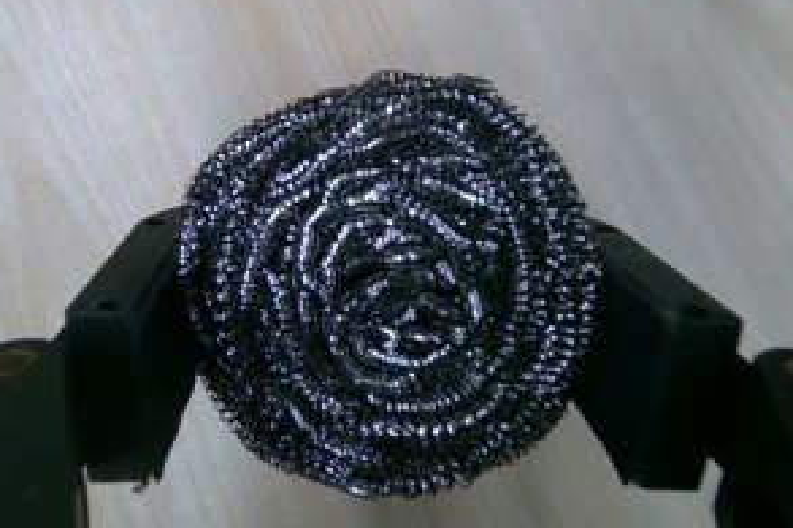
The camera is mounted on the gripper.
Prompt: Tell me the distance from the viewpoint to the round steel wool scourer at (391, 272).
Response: 6 centimeters

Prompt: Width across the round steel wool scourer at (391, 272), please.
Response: 4 centimeters

